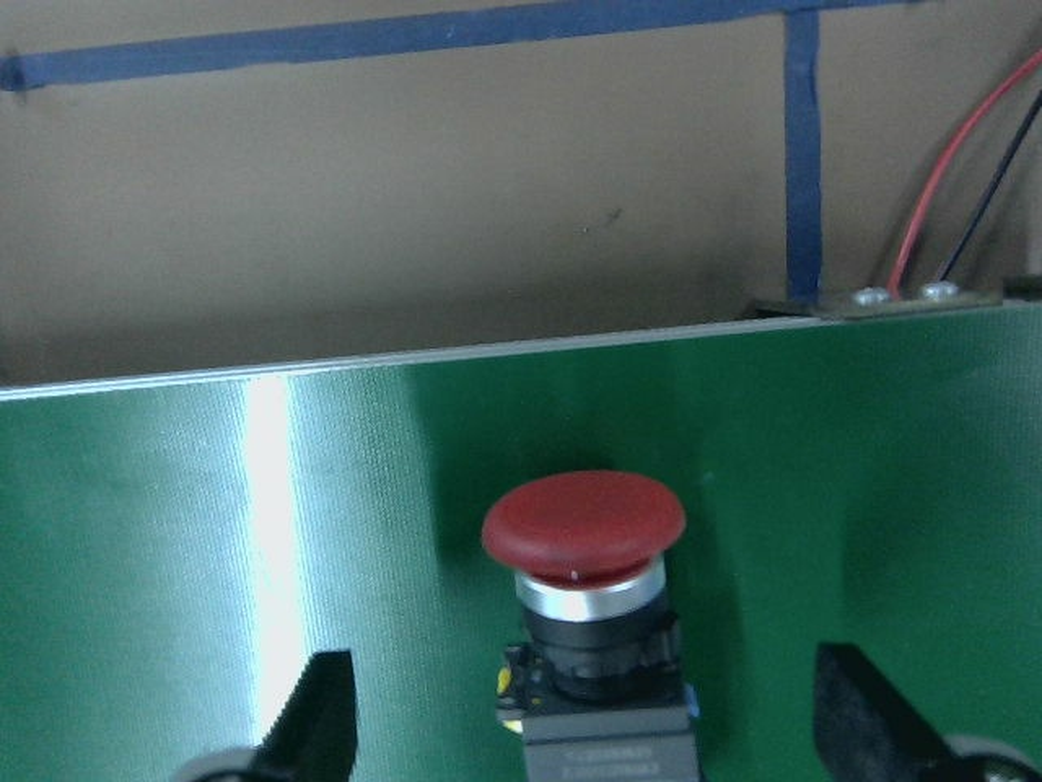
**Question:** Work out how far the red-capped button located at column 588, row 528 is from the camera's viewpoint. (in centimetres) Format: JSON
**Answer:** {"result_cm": 14.4}

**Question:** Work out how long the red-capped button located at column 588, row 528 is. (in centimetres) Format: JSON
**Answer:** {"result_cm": 4.0}

